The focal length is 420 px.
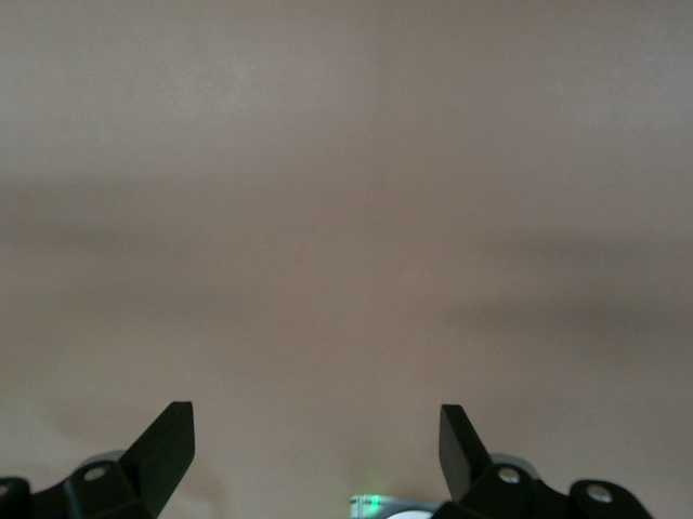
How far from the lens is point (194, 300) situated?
0.60m

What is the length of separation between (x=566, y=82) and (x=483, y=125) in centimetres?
9.9

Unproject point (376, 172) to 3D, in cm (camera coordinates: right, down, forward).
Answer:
(3.3, -11.0, 51.9)

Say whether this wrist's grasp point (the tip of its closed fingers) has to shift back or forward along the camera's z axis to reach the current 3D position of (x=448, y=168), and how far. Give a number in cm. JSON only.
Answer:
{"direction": "forward", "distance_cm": 34.2}

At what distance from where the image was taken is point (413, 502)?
65.3 cm

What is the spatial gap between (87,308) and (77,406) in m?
0.18

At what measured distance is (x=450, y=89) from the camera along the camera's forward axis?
0.48 m

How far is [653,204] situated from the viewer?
0.49 meters

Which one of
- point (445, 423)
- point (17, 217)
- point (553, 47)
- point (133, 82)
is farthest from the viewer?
point (17, 217)

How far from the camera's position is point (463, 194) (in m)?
0.51

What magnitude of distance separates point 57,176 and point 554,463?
0.81m

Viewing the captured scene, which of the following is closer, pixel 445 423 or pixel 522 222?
pixel 445 423

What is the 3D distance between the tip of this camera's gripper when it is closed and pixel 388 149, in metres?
0.40

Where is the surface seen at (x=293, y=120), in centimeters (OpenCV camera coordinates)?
(-6.8, -17.3, 51.3)

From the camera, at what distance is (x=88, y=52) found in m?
0.52

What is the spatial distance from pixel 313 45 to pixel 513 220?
0.32m

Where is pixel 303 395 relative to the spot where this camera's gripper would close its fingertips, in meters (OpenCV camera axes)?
(-0.057, 0.140, 0.458)

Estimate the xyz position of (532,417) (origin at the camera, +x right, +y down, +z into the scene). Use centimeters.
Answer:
(25.7, 22.0, 58.4)

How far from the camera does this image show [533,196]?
50.2 centimetres

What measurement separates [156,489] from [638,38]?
57.4 cm

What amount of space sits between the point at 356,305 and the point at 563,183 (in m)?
0.30

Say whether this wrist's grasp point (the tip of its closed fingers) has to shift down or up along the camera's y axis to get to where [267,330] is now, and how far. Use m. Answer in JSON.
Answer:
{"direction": "down", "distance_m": 0.039}

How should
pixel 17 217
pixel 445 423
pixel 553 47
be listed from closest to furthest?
pixel 445 423
pixel 553 47
pixel 17 217

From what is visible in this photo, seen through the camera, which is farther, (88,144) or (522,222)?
(88,144)

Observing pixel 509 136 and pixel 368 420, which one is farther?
pixel 368 420

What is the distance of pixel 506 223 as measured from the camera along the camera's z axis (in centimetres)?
51.5

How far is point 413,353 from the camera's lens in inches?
22.86
